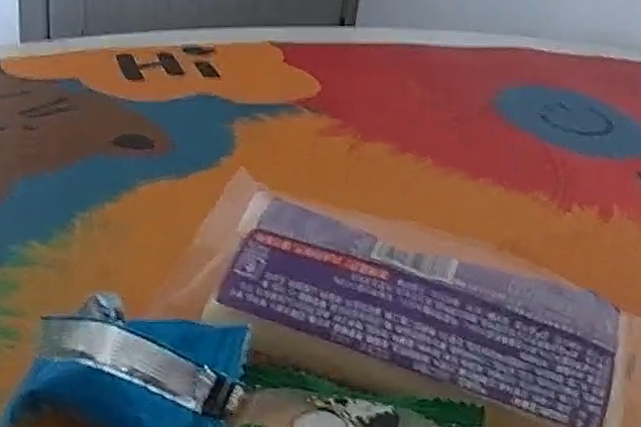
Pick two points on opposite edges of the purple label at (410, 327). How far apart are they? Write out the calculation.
Physical span ≈ 10.2 cm
Endpoints: (224, 280), (612, 378)
Apparent span = √((612 - 224)² + (378 - 280)²) = 400 px
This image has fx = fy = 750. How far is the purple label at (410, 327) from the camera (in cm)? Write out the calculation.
Depth = focal length × physical span / apparent span = 750 × 10.2 / 400 = 19.1 cm
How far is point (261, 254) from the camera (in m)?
0.196
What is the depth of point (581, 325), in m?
0.182
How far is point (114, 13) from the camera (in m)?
1.687
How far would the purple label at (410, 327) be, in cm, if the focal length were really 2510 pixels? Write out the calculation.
Depth = focal length × physical span / apparent span = 2510 × 10.2 / 400 = 64.0 cm
